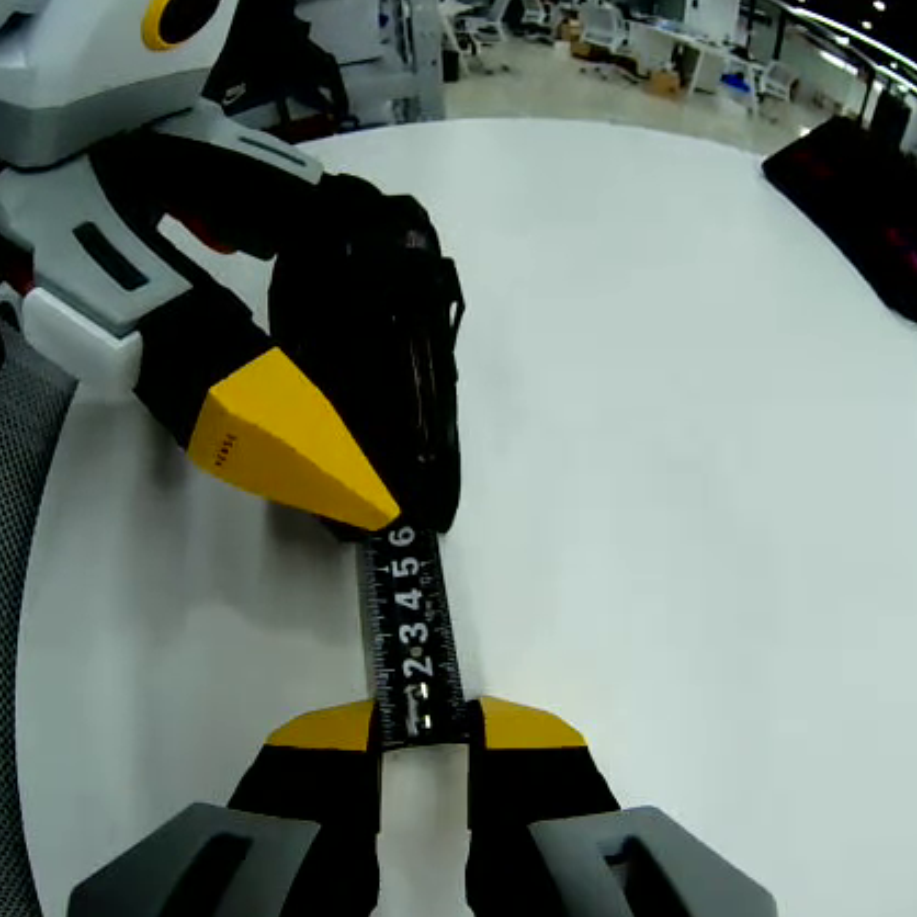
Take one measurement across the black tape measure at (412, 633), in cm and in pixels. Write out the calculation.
Physical size: about 2.1 cm
Edges: (371, 640), (451, 628)
Size in pixels = sqrt((451 - 371)^2 + (640 - 628)^2) = 81 px
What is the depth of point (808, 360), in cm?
18.6
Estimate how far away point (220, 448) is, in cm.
9.3
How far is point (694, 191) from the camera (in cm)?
27.1
